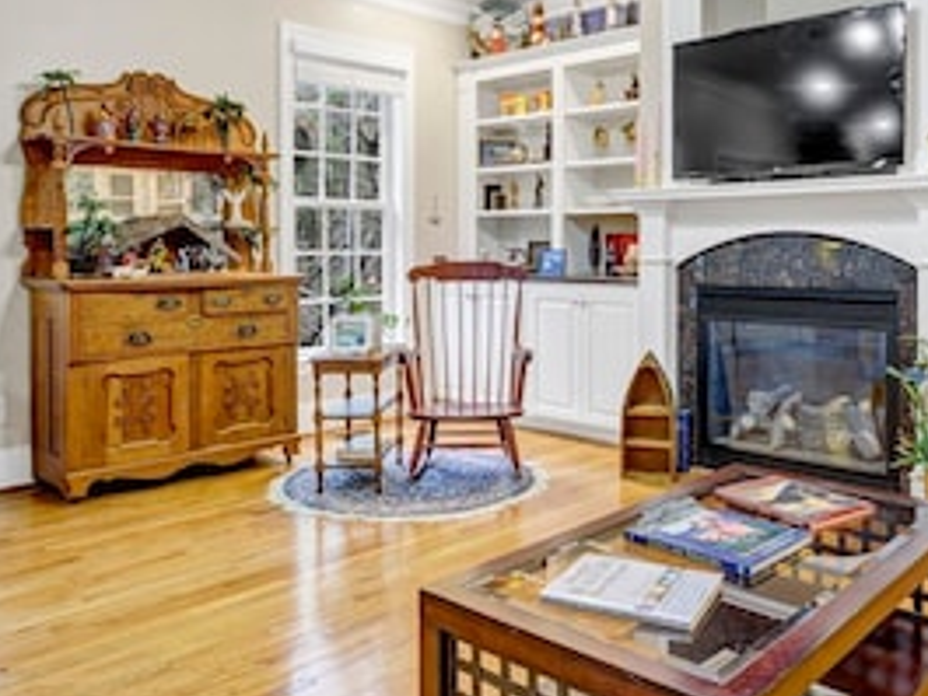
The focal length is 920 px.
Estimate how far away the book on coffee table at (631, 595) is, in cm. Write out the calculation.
Edges: (555, 575), (711, 605)
Actual size ≈ 29.6 cm
Apparent size = √((711 − 555)² + (605 − 575)²) = 159 px
Distance from the camera = focal length × actual size / apparent size = 920 × 29.6 / 159 = 171.3 cm
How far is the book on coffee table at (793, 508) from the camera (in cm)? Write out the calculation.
Edges: (722, 484), (862, 525)
Actual size ≈ 35.1 cm
Apparent size = √((862 − 722)² + (525 − 484)²) = 146 px
Distance from the camera = focal length × actual size / apparent size = 920 × 35.1 / 146 = 221.2 cm
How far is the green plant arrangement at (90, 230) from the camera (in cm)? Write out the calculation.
Edges: (92, 194), (77, 274)
Actual size ≈ 36.9 cm
Apparent size = √((92 − 77)² + (274 − 194)²) = 81 px
Distance from the camera = focal length × actual size / apparent size = 920 × 36.9 / 81 = 419.1 cm
